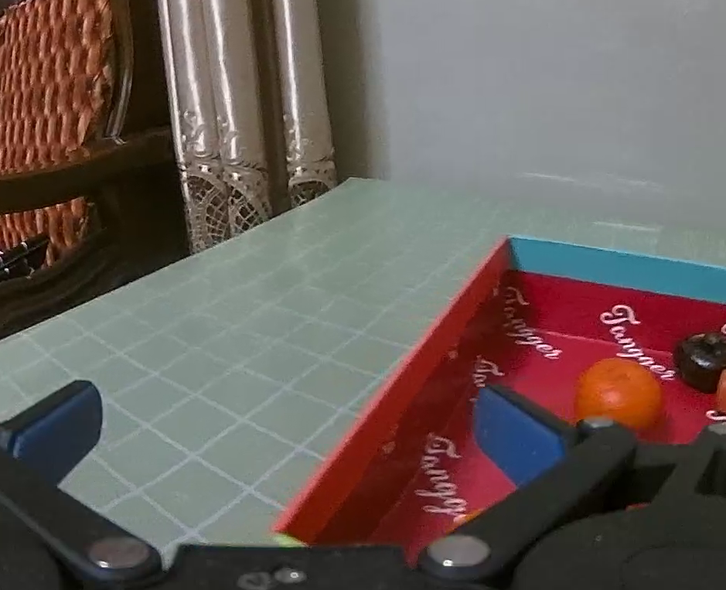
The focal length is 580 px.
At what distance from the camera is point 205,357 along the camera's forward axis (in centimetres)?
33.4

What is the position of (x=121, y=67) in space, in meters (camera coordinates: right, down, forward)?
(-0.332, -0.314, 0.706)

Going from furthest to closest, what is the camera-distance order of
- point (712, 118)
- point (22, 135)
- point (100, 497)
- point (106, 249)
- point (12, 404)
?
point (22, 135) → point (106, 249) → point (712, 118) → point (12, 404) → point (100, 497)

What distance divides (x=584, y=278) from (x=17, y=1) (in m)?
1.212

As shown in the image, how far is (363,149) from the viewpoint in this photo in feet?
2.338

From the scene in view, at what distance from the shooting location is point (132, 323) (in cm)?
37.3

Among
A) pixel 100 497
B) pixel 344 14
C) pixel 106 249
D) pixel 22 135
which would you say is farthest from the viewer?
pixel 22 135

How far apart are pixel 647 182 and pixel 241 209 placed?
0.450m

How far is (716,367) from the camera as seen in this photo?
25.6 cm

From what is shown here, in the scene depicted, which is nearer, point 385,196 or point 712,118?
point 712,118

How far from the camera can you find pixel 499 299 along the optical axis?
12.63 inches

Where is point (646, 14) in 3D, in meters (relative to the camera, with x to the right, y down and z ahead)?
(0.282, -0.259, 0.459)

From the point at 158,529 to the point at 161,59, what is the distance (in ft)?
2.216

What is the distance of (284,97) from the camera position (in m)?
0.632

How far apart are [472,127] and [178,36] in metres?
0.362

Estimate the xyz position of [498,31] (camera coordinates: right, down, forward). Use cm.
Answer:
(15.0, -27.4, 55.5)

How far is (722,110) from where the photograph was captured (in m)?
0.453

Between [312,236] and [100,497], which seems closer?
[100,497]

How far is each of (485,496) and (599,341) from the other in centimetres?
13.9

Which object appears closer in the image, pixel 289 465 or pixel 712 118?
pixel 289 465

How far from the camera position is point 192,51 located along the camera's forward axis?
2.002 ft

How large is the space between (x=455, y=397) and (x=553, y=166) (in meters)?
0.390

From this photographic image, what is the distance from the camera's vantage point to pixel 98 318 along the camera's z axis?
381 mm
